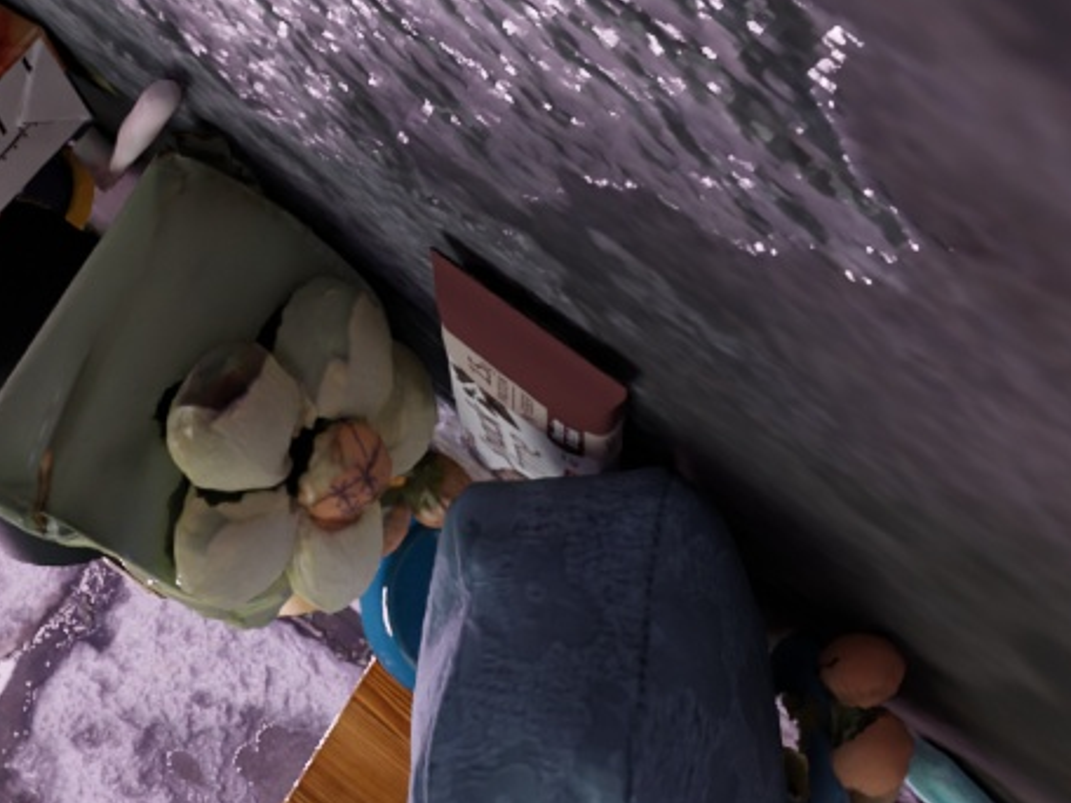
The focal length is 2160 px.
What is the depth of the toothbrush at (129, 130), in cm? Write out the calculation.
Opposite edges: (81, 166), (184, 91)
Real span across the line of sight ≈ 3.6 cm
Span in pixels = √((184 - 81)² + (166 - 91)²) = 127 px
Depth = focal length × real span / span in pixels = 2160 × 3.6 / 127 = 61.2 cm
